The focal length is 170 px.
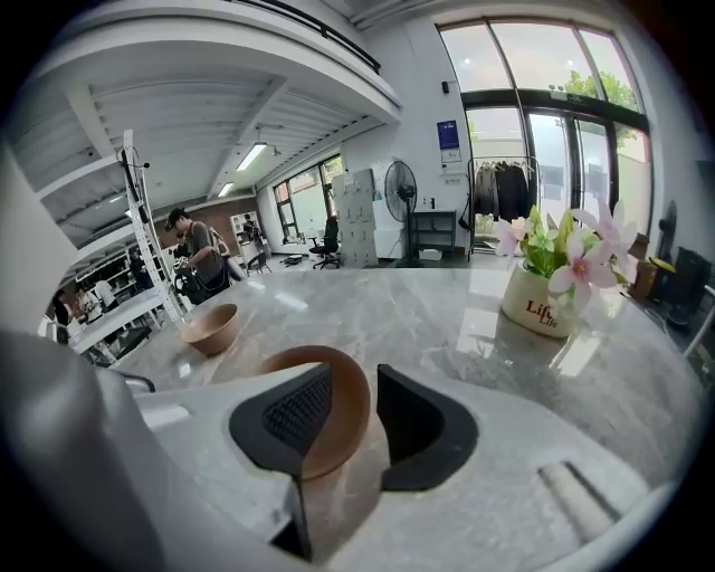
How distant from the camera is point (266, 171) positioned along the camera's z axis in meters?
4.28

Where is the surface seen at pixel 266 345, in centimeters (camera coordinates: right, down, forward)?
(-14.2, 10.4, 25.1)

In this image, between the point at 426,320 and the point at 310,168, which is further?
the point at 310,168

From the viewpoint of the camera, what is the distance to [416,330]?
0.767 feet

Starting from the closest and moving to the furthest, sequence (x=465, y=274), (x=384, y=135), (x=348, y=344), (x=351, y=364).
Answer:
(x=351, y=364)
(x=348, y=344)
(x=465, y=274)
(x=384, y=135)

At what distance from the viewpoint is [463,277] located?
1.142 feet

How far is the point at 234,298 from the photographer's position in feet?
1.49

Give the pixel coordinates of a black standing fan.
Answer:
(398,184)

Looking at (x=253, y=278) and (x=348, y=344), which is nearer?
(x=348, y=344)

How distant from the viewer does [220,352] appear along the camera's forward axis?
0.24 meters

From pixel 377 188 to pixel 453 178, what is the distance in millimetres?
1276

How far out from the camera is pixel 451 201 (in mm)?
2348

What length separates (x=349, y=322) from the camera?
279 mm

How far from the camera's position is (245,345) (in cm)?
25.5

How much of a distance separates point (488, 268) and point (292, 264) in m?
4.62

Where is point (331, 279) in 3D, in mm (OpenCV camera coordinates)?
(-60, -7, 459)

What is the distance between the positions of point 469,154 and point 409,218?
1.47 metres

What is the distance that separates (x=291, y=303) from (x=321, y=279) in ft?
0.41
